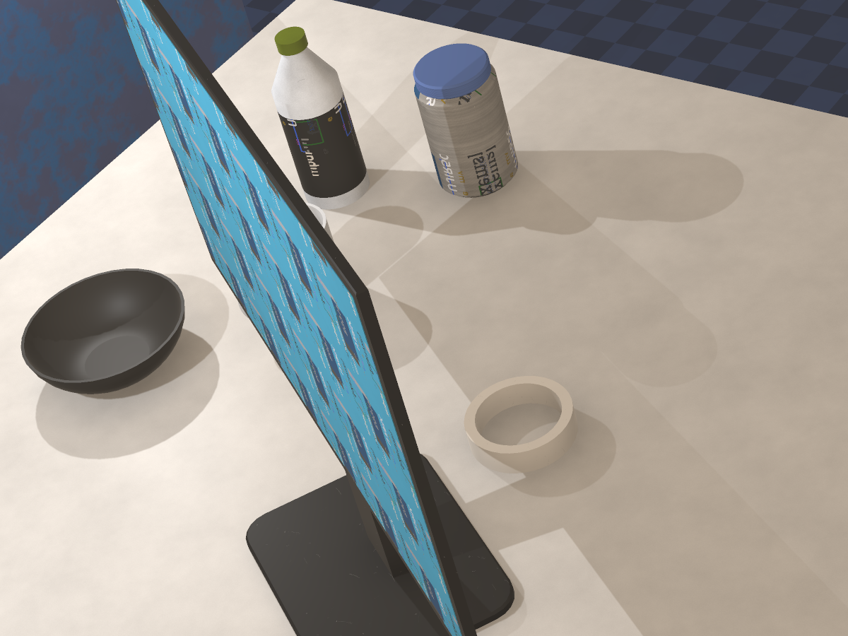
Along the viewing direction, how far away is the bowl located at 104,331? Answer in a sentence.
That's 212 cm.
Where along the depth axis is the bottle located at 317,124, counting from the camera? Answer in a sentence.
It's about 213 cm away.
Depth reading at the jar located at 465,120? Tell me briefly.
About 209 cm.
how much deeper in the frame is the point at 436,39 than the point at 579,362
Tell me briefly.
45 cm, approximately.
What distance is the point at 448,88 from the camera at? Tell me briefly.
Maybe 207 cm.
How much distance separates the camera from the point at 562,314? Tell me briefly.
Around 200 cm.
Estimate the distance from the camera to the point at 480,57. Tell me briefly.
210 cm, roughly.
